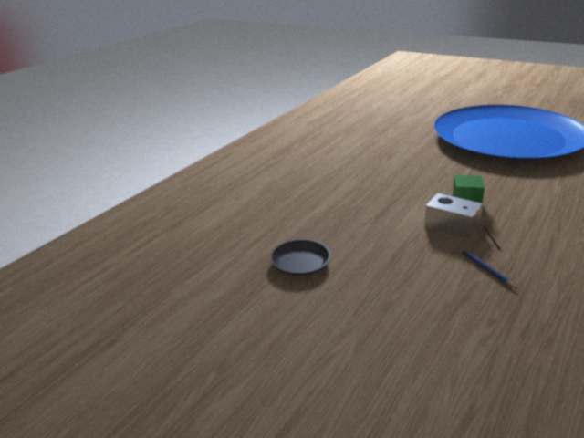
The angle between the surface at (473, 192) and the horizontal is 90°.
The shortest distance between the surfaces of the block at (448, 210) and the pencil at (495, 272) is 0.04 metres.
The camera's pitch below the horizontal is 30°.
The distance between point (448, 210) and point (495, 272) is 0.12 metres.
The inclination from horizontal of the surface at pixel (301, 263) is 0°.
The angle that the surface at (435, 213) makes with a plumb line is 0°.
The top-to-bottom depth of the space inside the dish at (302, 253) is 0.01 metres.
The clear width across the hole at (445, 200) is 0.02 metres.
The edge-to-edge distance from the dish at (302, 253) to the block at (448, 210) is 0.16 metres.
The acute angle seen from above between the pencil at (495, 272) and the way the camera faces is 24°.
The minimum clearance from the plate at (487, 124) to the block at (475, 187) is 0.13 metres.
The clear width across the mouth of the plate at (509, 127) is 0.28 metres.
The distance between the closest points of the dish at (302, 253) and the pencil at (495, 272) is 0.17 metres.
